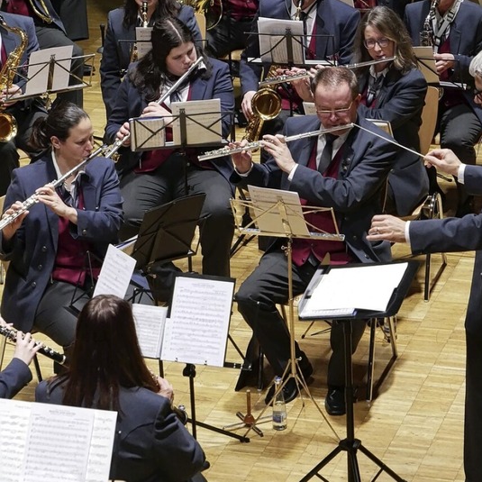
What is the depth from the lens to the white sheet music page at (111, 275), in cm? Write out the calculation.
Opposite edges: (110, 244), (93, 297)
Real span parallel to the image plane ≈ 19.5 cm
Span in the image = √((110 - 93)² + (297 - 244)²) = 56 px
Focal length ≈ 2260 px
Depth = focal length × real span / span in the image = 2260 × 19.5 / 56 = 787.0 cm
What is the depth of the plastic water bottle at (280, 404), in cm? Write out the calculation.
Opposite edges: (279, 377), (279, 431)
Real span parallel to the image plane ≈ 21.3 cm
Span in the image = 431 - 377 = 54 px
Depth = focal length × real span / span in the image = 2260 × 21.3 / 54 = 891.4 cm
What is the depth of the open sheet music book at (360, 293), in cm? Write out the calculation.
Opposite edges: (298, 315), (408, 264)
Real span parallel to the image plane ≈ 38.8 cm
Span in the image = √((408 - 298)² + (315 - 264)²) = 121 px
Depth = focal length × real span / span in the image = 2260 × 38.8 / 121 = 724.7 cm
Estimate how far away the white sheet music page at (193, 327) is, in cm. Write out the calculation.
Opposite edges: (204, 277), (192, 365)
Real span parallel to the image plane ≈ 30.0 cm
Span in the image = √((204 - 192)² + (365 - 277)²) = 89 px
Depth = focal length × real span / span in the image = 2260 × 30.0 / 89 = 761.8 cm
